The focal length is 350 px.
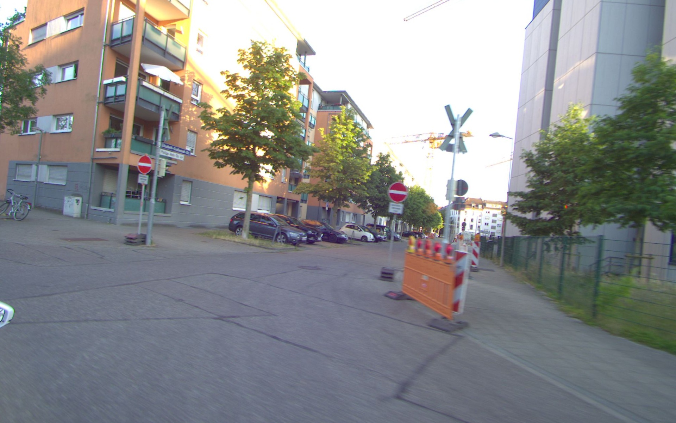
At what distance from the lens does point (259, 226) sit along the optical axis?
18.8 m

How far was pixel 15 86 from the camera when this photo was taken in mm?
13802

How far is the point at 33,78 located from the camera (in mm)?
14649

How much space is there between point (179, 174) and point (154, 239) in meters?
6.93

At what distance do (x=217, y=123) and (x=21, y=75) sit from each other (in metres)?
7.20

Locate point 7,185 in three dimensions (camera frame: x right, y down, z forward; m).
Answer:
(-21.91, -2.25, 22.93)

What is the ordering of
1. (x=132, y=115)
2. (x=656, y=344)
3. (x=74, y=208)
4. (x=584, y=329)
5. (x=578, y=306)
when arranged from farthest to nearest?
(x=74, y=208) → (x=132, y=115) → (x=578, y=306) → (x=584, y=329) → (x=656, y=344)

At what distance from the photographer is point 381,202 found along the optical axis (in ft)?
133

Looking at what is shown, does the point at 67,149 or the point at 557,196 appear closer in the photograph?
the point at 557,196

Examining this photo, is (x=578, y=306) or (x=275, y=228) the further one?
(x=275, y=228)

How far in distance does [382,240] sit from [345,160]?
10215mm

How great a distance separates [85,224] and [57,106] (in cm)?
903

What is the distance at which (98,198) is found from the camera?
17.8m

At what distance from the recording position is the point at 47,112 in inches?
811

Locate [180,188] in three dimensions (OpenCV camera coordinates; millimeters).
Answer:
(-9017, -1764, 19664)

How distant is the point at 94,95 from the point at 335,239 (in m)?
16.4

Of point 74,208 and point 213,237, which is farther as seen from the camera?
point 74,208

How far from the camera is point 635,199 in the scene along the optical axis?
10582mm

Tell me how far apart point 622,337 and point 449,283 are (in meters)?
3.16

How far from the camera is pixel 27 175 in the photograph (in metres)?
21.8

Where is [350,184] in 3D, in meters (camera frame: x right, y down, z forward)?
(0.83, -2.62, 26.38)

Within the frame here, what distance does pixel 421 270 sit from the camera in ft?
23.8

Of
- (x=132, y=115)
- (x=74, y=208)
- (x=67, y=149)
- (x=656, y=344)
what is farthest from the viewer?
(x=67, y=149)
